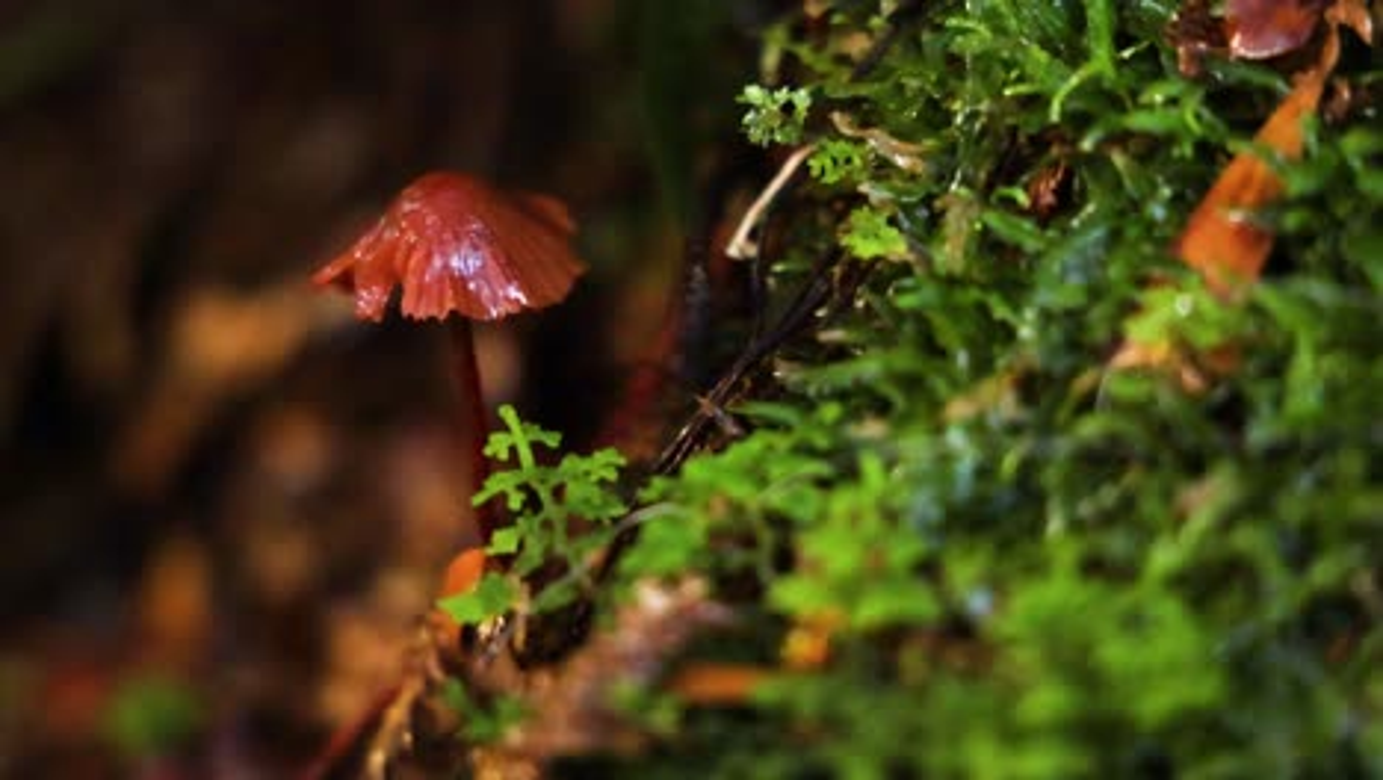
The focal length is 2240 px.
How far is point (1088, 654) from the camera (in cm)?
13.5
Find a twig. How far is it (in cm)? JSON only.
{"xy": [763, 205], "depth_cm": 19.1}
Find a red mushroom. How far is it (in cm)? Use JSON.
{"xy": [462, 270], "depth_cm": 18.4}
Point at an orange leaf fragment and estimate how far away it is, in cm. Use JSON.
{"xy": [1242, 196], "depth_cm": 15.6}
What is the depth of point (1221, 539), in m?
0.139
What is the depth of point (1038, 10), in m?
0.174
